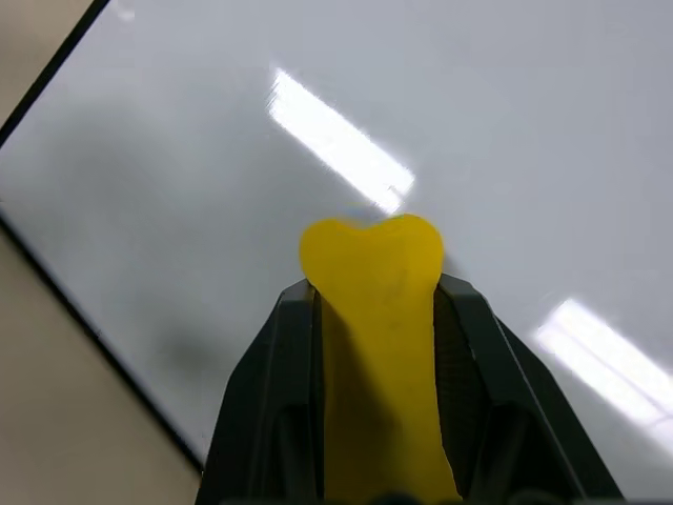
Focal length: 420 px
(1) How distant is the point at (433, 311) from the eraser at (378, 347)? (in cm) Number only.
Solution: 1.4
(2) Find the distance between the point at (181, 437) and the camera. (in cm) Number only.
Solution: 11.3
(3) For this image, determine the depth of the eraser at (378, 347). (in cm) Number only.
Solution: 8.9
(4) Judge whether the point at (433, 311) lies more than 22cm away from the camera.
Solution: Nope.
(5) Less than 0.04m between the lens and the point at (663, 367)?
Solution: Nope.
